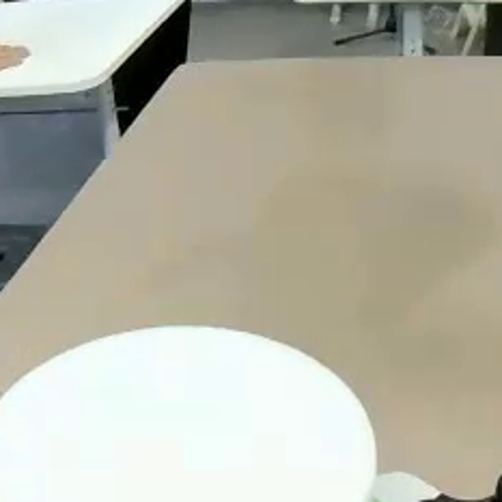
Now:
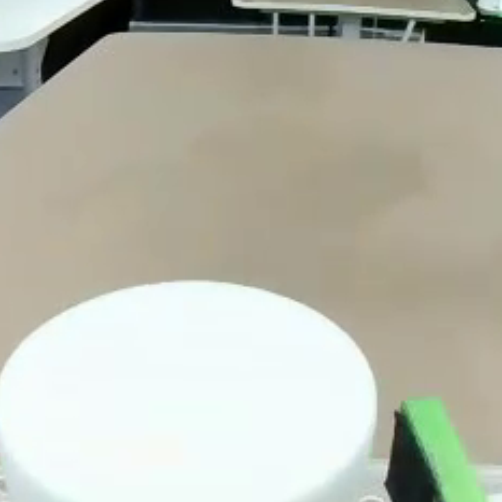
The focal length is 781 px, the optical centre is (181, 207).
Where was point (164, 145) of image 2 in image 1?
[245, 207]
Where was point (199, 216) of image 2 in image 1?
[283, 291]
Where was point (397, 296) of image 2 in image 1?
[464, 372]
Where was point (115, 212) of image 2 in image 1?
[206, 290]
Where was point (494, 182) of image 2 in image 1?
out of view
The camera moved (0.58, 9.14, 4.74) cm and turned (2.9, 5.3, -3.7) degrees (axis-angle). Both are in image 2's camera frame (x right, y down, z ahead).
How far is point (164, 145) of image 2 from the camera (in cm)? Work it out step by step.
Match in image 1: (245, 207)
Lens distortion: small
Without the rotation = (245, 207) rotated by (-2.9, -5.3, 3.7) degrees = (171, 248)
Shift in y = 248 - 145 = 103 px
Pixels from centre = 248 - 207 = 41 px
Depth = (focal length * move down - pixels from centre * move ahead) / shift = (781 * 9.14 - 41 * 4.74) / 103 = (7138.34 - 194.34) / 103 = 6944 / 103 = 67.4 cm
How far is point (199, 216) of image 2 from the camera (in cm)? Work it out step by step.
Match in image 1: (283, 291)
Lens distortion: small
Without the rotation = (283, 291) rotated by (-2.9, -5.3, 3.7) degrees = (204, 335)
Shift in y = 335 - 216 = 119 px
Pixels from centre = 335 - 207 = 128 px
Depth = (focal length * move down - pixels from centre * move ahead) / shift = (781 * 9.14 - 128 * 4.74) / 119 = (7138.34 - 606.72) / 119 = 6531.62 / 119 = 54.9 cm
